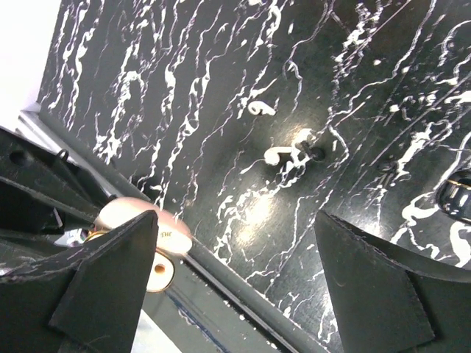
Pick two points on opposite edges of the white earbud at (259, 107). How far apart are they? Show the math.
Actual size ~ 2.8 cm
Opposite edges: (248, 107), (272, 108)
Apparent size = sqrt((272 - 248)**2 + (108 - 107)**2) = 24 px
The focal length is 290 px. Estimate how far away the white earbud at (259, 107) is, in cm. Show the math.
Depth = focal length * actual size / apparent size = 290 * 2.8 / 24 = 33.8 cm
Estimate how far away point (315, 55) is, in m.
0.31
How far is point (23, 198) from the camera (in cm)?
17.7
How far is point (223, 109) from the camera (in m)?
0.37
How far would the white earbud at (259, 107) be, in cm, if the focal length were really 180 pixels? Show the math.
Depth = focal length * actual size / apparent size = 180 * 2.8 / 24 = 21.0 cm
